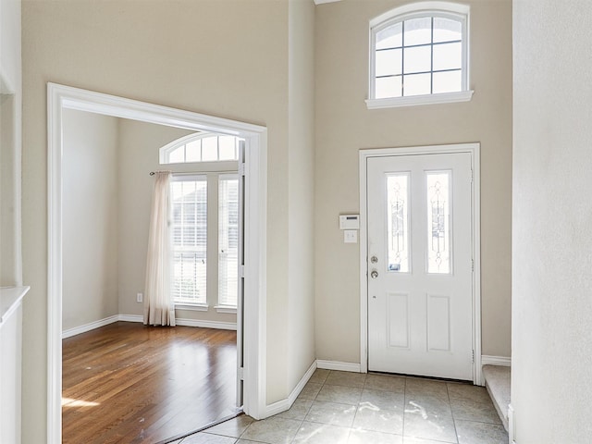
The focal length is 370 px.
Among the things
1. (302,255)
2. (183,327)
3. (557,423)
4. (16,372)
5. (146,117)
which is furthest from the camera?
(183,327)

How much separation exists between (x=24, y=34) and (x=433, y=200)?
3.24 metres

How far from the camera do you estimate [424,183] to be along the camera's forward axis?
3578 millimetres

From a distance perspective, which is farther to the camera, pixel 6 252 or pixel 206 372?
pixel 206 372

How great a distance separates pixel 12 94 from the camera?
5.82 feet

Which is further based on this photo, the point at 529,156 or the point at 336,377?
the point at 336,377

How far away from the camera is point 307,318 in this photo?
11.8ft

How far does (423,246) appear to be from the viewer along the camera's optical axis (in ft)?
11.7

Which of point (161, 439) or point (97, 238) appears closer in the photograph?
point (161, 439)

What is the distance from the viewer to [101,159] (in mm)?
5367

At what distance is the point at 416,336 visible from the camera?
3.60 m

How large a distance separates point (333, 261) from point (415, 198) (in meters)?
1.01

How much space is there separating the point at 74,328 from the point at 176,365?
1.99 metres

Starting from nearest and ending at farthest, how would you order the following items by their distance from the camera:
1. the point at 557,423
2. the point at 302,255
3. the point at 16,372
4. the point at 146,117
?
the point at 557,423, the point at 16,372, the point at 146,117, the point at 302,255

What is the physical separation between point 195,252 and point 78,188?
1.78 metres

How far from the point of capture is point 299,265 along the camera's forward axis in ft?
11.0

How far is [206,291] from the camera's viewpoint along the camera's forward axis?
5328mm

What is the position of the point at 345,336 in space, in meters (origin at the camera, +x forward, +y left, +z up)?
(3.77, -0.50, -1.15)

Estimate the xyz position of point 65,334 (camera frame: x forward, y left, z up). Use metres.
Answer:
(4.83, 2.98, -1.45)

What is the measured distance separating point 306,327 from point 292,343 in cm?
45

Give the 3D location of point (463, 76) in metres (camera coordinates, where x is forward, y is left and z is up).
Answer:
(3.57, -1.60, 1.39)

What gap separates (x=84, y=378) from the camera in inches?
140

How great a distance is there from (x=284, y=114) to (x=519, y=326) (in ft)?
7.13
